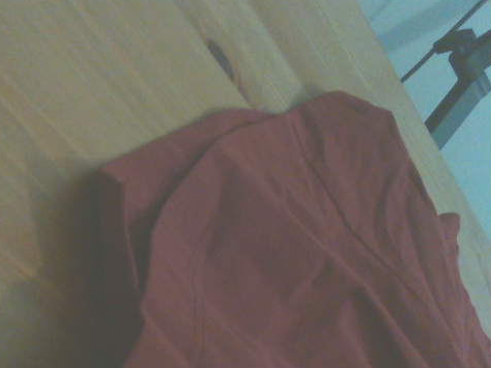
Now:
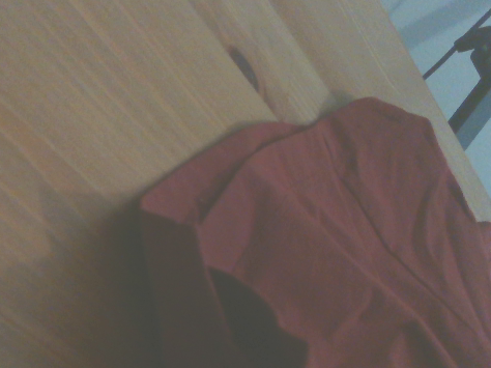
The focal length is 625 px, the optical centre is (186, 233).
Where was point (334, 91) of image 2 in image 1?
[306, 84]
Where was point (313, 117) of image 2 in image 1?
[284, 107]
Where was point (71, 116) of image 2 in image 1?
[62, 93]
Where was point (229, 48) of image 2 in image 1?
[207, 40]
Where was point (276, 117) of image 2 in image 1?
[248, 105]
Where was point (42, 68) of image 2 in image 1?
[38, 51]
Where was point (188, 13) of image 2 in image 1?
[169, 8]
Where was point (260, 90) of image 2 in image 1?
[235, 80]
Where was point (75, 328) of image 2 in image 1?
[61, 271]
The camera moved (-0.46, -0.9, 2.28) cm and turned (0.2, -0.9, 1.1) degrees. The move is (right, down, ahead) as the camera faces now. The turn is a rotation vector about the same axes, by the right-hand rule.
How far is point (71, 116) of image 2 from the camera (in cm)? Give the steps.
Match in image 1: (62, 93)
Lens distortion: small
Corrected for the turn = (62, 93) rotated by (-0.2, 0.9, -1.1) degrees = (70, 98)
Parallax in y = 98 - 116 = -18 px
Pixels from centre = 98 - 233 = -135 px
Depth = (focal length × move down - pixels from centre × move ahead) / parallax = (625 × (-0.9) - (-135) × 2.28) / (-18) = (-562.5 - (-307.8)) / (-18) = -254.7 / (-18) = 14.1 cm
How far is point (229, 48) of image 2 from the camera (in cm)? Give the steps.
Match in image 1: (207, 40)
Lens distortion: small
Corrected for the turn = (207, 40) rotated by (-0.2, 0.9, -1.1) degrees = (213, 42)
Parallax in x = 213 - 229 = -16 px
Pixels from centre = 213 - 186 = 27 px
Depth = (focal length × move right - pixels from centre × move ahead) / parallax = (625 × (-0.46) - 27 × 2.28) / (-16) = (-287.5 - 61.56) / (-16) = -349.06 / (-16) = 21.8 cm
